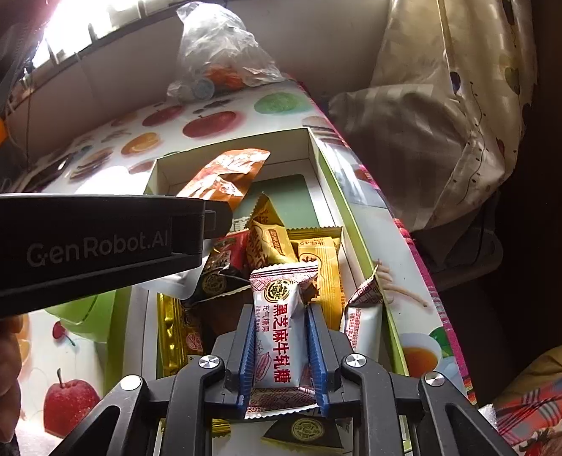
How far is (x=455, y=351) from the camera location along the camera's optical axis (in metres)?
0.119

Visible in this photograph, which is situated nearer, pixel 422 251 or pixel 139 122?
pixel 139 122

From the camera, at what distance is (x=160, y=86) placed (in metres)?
0.509

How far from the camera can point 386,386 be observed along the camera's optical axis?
2.40 inches

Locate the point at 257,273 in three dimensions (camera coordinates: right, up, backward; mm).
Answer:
(-11, -22, -124)

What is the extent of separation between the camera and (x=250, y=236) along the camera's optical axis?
15.5cm

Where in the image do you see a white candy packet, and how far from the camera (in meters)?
(281, 328), 0.104 meters

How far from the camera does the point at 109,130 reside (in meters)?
0.454

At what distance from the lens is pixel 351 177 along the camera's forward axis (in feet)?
0.750

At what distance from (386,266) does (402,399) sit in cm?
11.3

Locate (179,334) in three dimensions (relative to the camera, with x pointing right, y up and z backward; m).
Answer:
(-0.054, -0.056, -0.122)

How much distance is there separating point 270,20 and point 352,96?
10.46 inches

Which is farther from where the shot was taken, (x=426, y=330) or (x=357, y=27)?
(x=357, y=27)

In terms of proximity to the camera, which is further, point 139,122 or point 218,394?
point 139,122

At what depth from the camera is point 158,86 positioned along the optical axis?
508mm

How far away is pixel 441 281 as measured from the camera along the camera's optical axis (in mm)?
509

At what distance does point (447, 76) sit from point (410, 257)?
488 millimetres

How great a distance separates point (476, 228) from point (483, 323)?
30.4 centimetres
